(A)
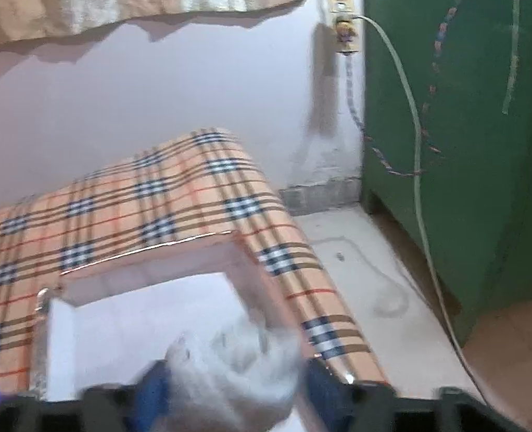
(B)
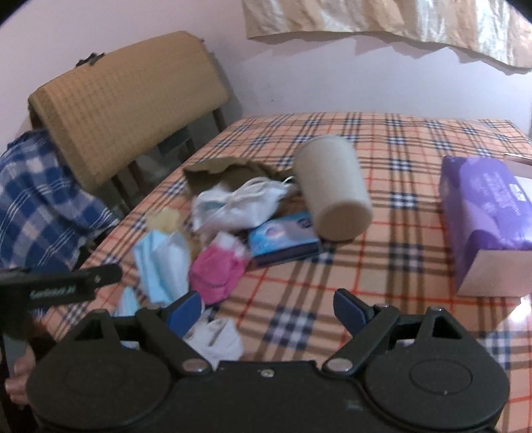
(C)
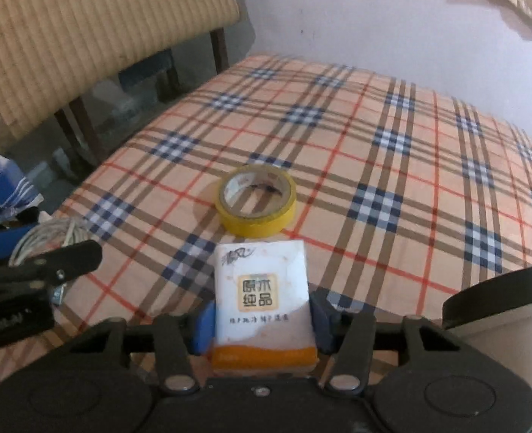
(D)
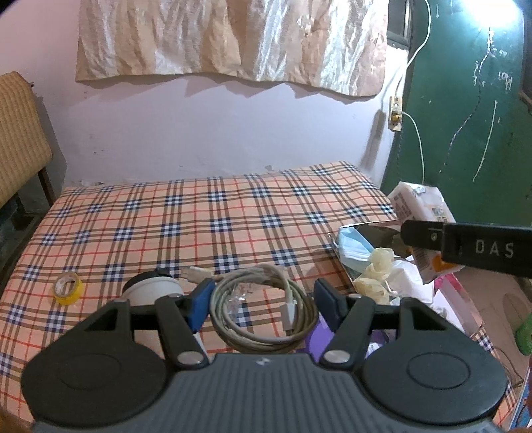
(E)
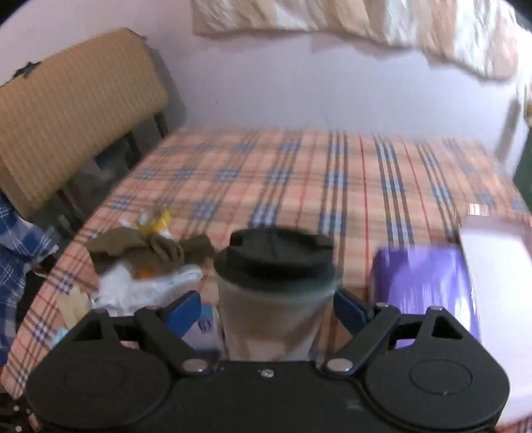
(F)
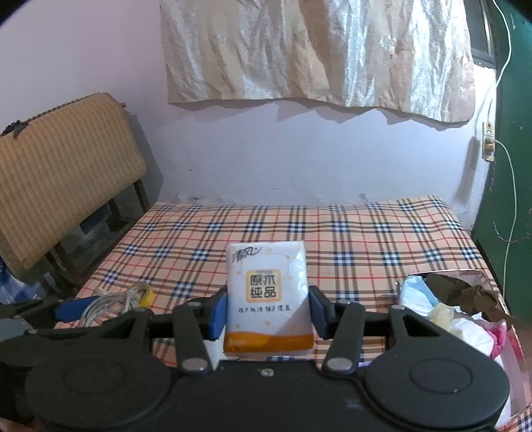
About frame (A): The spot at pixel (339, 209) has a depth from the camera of 123.1 centimeters.
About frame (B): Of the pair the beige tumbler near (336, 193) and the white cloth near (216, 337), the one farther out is the beige tumbler.
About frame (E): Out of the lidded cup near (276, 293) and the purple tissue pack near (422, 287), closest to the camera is the lidded cup.
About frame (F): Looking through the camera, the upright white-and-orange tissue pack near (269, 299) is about 12.8 centimeters away.
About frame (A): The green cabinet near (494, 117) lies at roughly 56.2 centimeters from the camera.
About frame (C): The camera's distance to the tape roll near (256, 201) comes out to 21.6 centimeters.
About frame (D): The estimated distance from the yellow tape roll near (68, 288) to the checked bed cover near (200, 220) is 29.2 centimeters.
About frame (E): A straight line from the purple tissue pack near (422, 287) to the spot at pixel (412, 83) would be 89.4 centimeters long.
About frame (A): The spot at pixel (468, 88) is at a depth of 60.9 centimeters.
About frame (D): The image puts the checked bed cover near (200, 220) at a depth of 48.4 centimeters.
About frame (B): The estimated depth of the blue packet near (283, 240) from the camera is 26.5 centimeters.
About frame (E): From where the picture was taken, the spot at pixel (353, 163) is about 44.1 centimeters away.
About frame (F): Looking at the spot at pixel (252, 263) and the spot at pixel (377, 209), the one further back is the spot at pixel (377, 209).
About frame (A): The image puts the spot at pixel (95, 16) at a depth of 75.6 centimeters.
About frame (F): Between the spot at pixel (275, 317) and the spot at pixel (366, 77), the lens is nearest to the spot at pixel (275, 317).
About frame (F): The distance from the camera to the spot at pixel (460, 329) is 24.3 centimeters.
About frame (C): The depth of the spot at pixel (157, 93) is 129.9 centimeters.
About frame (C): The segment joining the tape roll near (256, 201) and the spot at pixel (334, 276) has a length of 8.1 centimeters.
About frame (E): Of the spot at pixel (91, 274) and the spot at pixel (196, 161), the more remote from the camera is the spot at pixel (196, 161).
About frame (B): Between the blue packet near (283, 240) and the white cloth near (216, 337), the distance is 12.2 centimeters.
